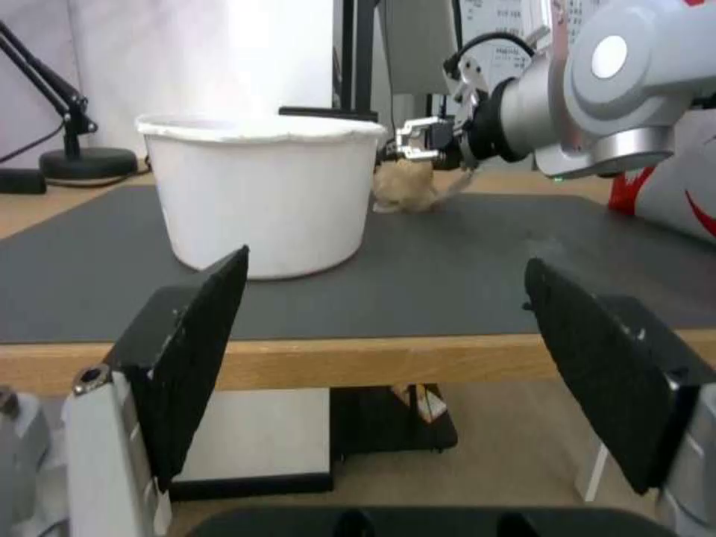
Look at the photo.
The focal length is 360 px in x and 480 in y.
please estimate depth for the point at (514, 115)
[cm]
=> 36.6 centimeters
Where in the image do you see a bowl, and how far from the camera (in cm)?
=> (261, 198), 27.8 centimeters
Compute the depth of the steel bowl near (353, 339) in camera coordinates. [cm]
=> I can't tell, because I don't see any steel bowl.
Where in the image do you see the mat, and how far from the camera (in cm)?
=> (447, 262), 37.2 centimeters
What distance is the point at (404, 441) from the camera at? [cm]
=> 124.1 centimeters
